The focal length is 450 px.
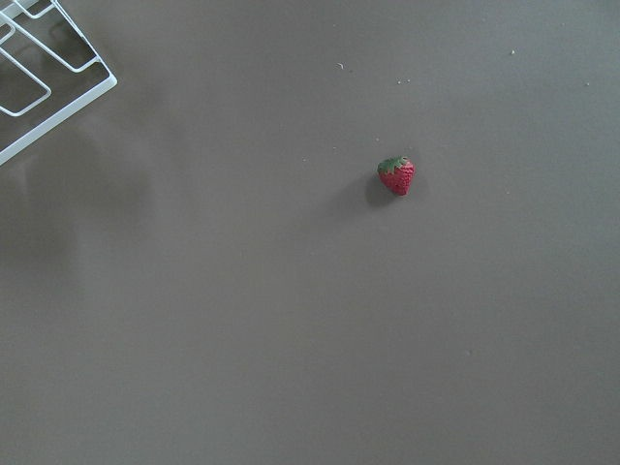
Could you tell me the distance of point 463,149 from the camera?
0.440 metres

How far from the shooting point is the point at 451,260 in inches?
16.64

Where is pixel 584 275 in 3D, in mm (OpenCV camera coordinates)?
(257, 38, 421)

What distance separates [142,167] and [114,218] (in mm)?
56

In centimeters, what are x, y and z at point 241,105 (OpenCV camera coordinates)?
(-6.8, -12.9, 44.7)

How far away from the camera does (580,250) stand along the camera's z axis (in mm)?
425

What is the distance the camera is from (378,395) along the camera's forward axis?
40.3 cm

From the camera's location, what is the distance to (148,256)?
42.2 centimetres

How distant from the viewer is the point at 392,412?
0.401m

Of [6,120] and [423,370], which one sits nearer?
[423,370]

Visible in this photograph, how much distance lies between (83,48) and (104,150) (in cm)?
11.0

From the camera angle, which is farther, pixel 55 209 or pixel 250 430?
pixel 55 209

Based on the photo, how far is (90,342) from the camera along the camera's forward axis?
409 millimetres

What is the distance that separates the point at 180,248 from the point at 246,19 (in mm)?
243

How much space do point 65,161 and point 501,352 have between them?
0.449 meters

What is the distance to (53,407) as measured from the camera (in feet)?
1.311

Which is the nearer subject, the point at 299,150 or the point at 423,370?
the point at 423,370

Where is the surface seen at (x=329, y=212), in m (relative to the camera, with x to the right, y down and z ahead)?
(0.018, -0.022, 0.429)

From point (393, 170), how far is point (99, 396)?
333 mm

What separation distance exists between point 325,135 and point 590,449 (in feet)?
1.225

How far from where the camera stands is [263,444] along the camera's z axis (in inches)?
15.58
